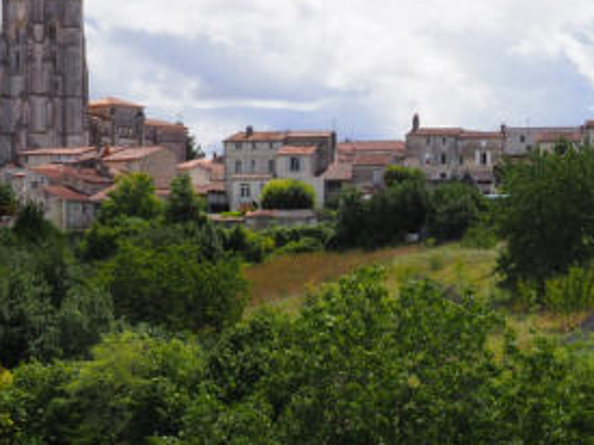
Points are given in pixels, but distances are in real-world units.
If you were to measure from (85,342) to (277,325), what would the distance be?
14578 mm

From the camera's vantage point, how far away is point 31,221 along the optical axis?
2481 inches

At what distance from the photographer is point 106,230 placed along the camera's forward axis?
217 feet

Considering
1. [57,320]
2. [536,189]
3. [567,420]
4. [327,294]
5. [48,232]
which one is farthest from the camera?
[48,232]

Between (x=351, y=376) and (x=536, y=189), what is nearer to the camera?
(x=351, y=376)

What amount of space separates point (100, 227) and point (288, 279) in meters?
15.1

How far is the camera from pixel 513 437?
1763 centimetres

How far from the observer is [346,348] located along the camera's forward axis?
18.6m

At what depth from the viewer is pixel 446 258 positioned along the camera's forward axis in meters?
58.2

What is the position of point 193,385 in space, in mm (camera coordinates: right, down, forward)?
(-2787, 4480, 26513)

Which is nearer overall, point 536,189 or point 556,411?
point 556,411

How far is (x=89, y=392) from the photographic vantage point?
94.4ft

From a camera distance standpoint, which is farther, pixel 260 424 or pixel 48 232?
pixel 48 232

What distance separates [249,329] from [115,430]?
4917mm

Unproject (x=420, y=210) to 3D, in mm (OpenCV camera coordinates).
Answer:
(9070, -852, 69108)

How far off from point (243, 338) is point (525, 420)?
35.7 feet

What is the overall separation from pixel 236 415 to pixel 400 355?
11.5 feet

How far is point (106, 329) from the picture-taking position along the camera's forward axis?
3620 centimetres

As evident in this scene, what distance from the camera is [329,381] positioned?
18.5 meters

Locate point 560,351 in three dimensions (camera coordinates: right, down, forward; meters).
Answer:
(5.84, 2.86, 20.53)

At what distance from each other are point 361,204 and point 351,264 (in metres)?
9.12

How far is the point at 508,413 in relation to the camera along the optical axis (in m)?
17.8

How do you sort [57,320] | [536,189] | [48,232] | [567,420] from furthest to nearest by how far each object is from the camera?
[48,232] → [536,189] → [57,320] → [567,420]
